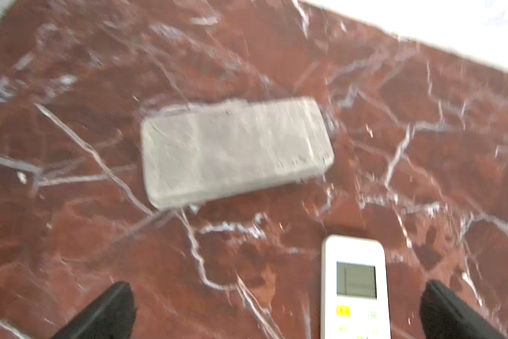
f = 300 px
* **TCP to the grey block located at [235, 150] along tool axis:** 15.7 cm
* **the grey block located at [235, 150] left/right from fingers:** Left: 3.2 cm
